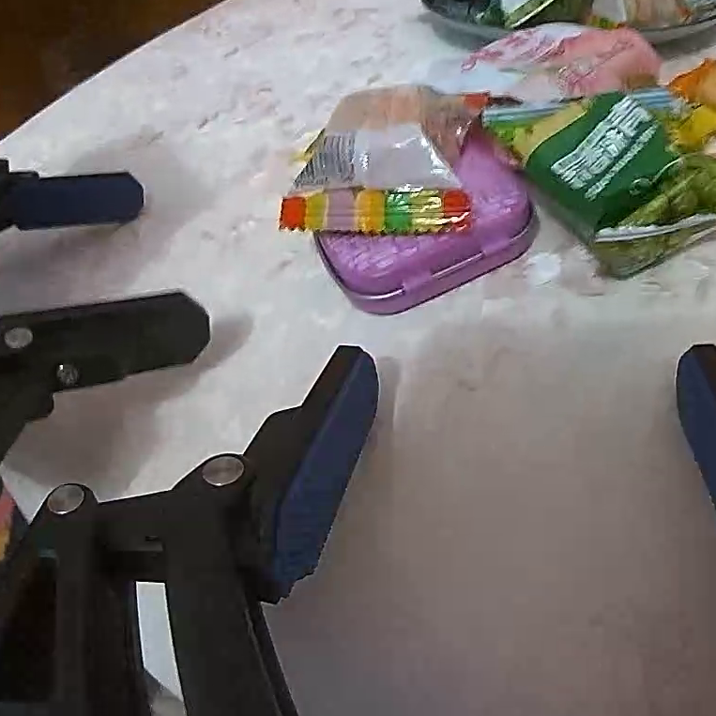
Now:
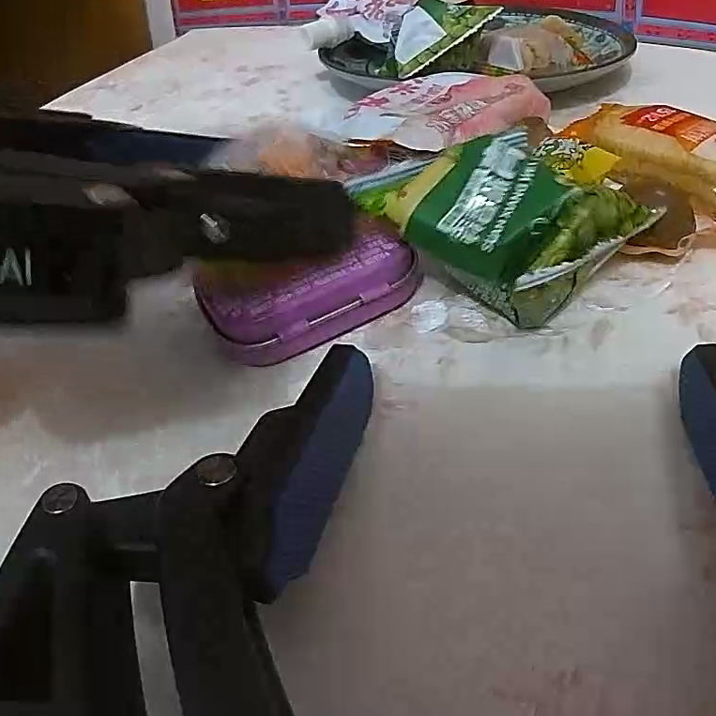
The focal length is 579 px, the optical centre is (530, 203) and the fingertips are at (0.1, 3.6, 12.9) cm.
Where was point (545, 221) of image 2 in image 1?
[646, 183]
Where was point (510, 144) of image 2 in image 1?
[637, 104]
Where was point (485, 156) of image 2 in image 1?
[611, 113]
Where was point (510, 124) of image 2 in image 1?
[625, 82]
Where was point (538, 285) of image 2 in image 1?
[619, 241]
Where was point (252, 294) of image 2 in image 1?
[378, 247]
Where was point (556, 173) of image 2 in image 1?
[669, 138]
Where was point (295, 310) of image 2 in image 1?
[420, 262]
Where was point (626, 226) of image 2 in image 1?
out of view
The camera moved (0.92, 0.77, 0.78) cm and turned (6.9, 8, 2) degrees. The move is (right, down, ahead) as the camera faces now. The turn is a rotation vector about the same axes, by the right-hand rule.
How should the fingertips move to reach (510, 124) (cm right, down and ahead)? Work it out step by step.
Same point in image 1: (625, 82)
Lens distortion: too large to triangulate
Estimated depth: about 19.0 cm
Right of the camera = (x - centre x) * depth / focal length = (510 - 530) * 19.0 / 579 = -0.7 cm
Down from the camera = (y - centre y) * depth / focal length = (124 - 203) * 19.0 / 579 = -2.6 cm
Offset = (right, down, depth) - fingertips = (-0.7, -2.6, 19.0) - (0.1, 3.6, 12.9) = (-0.8, -6.2, 6.1) cm
If I closed now, would that point be between the fingertips? no
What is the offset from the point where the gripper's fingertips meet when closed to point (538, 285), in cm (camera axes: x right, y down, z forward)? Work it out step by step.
Same point in image 1: (619, 241)
Lens distortion: too large to triangulate
Estimated depth: about 13.1 cm
Right of the camera = (x - centre x) * depth / focal length = (538 - 530) * 13.1 / 579 = 0.2 cm
Down from the camera = (y - centre y) * depth / focal length = (285 - 203) * 13.1 / 579 = 1.9 cm
Offset = (right, down, depth) - fingertips = (0.2, 1.9, 13.1) - (0.1, 3.6, 12.9) = (0.1, -1.7, 0.2) cm
If I closed now, would that point be between the fingertips? maybe
